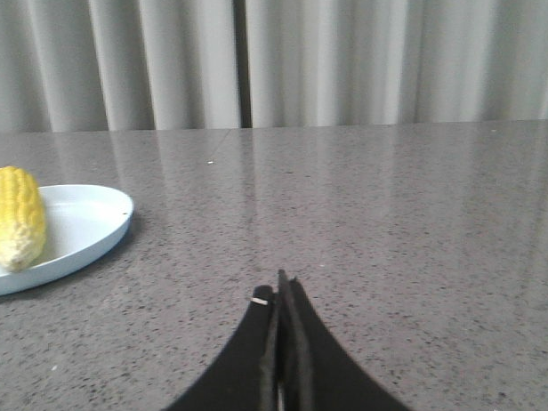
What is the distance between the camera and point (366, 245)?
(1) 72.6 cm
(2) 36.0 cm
(2)

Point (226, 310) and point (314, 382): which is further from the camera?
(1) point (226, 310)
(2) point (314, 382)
(1)

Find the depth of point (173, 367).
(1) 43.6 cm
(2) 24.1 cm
(2)

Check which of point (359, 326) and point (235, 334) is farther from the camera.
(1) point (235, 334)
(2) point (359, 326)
(2)

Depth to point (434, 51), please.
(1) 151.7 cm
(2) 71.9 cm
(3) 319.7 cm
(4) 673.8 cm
(2)

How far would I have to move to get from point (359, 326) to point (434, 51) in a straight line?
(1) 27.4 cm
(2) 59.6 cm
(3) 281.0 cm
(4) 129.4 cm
(2)

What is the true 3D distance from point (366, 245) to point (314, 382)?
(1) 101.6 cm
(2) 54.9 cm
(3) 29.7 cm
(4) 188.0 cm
(3)

